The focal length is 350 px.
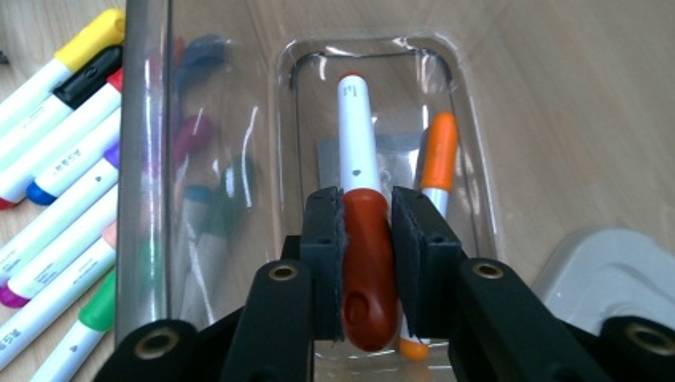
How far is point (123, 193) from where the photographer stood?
7.0 centimetres

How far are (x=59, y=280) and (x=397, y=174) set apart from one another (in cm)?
18.7

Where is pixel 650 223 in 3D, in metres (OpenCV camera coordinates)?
(0.194, 0.019, 0.212)

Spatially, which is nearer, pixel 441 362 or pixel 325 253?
pixel 325 253

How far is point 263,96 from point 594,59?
0.739 ft

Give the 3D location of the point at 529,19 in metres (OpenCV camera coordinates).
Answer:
(0.134, -0.120, 0.238)

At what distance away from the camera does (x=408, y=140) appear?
21.3 centimetres

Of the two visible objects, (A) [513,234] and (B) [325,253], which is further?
(A) [513,234]

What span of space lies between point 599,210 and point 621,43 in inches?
4.85

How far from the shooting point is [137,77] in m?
0.075

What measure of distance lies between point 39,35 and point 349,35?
195mm

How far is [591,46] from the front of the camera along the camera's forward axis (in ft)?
0.776

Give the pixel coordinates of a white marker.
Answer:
(358, 134)

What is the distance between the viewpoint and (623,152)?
0.221 m

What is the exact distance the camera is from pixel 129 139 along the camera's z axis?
7.2 centimetres

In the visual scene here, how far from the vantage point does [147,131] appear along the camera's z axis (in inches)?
2.84

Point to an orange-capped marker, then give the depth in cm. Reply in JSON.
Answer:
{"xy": [436, 155], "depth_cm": 19.2}

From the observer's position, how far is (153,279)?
67 mm
